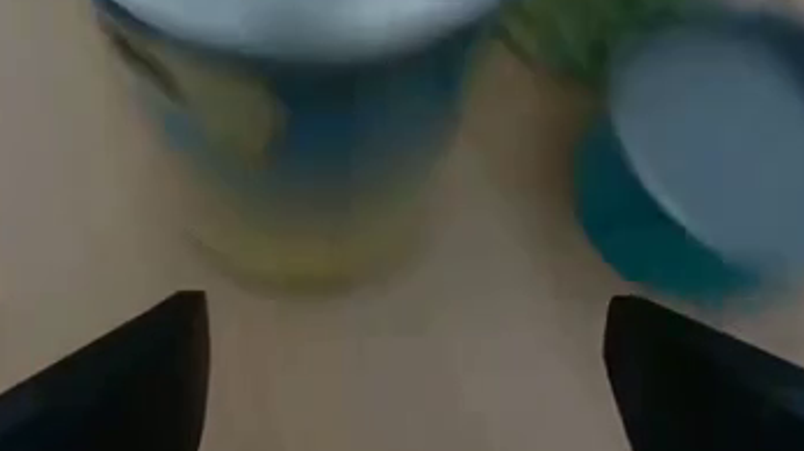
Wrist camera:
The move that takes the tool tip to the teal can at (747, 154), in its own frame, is 0.074m to the right, 0.010m up and 0.059m forward.
